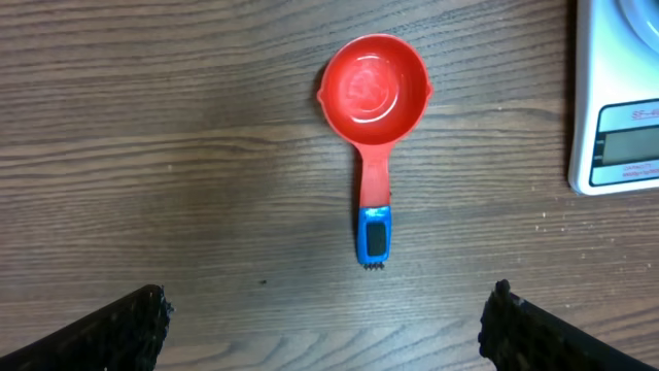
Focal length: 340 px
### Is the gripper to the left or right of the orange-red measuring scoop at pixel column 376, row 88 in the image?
left

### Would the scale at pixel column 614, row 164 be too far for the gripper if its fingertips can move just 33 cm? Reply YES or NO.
NO

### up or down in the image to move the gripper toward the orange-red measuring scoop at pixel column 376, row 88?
up

